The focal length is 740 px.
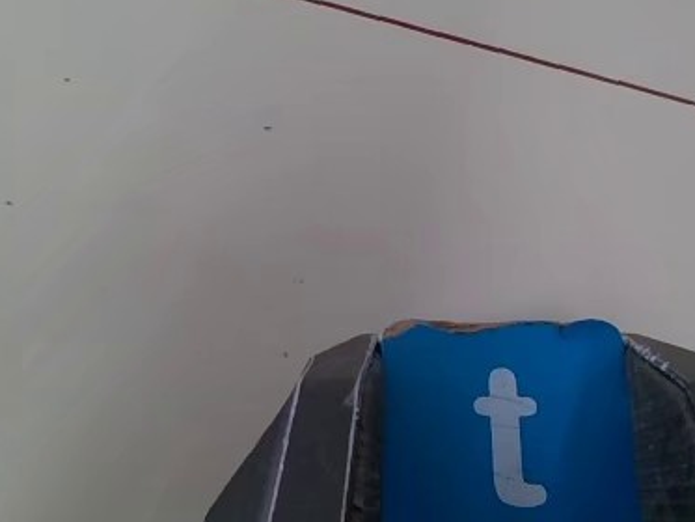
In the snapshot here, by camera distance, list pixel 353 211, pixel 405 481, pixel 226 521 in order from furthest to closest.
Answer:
pixel 353 211 → pixel 405 481 → pixel 226 521

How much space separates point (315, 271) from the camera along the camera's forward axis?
119 mm

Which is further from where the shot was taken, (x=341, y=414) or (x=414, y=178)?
(x=414, y=178)

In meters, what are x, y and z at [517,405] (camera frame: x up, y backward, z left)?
(-0.019, -0.094, -0.022)

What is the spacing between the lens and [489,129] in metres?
0.14

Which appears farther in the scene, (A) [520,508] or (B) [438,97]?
(B) [438,97]

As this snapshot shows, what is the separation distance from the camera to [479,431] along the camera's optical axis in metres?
0.09

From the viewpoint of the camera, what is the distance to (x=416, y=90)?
14.6 cm

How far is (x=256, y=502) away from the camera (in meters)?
0.07

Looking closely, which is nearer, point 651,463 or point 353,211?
point 651,463

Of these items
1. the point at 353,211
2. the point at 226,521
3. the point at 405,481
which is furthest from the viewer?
the point at 353,211

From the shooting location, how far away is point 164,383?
0.347ft

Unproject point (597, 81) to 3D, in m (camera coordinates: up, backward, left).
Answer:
(0.037, -0.152, -0.051)

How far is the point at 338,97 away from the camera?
143mm

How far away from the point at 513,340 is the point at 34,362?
0.223ft

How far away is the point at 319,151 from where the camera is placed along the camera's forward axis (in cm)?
13.5

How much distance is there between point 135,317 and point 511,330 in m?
0.06

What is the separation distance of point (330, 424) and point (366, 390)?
11 millimetres

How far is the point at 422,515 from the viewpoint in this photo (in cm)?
8.7

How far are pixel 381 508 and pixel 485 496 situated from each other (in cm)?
1.3

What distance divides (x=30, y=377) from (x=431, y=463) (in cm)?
5.8

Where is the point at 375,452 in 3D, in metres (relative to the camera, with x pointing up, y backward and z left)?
(-0.023, -0.085, -0.003)
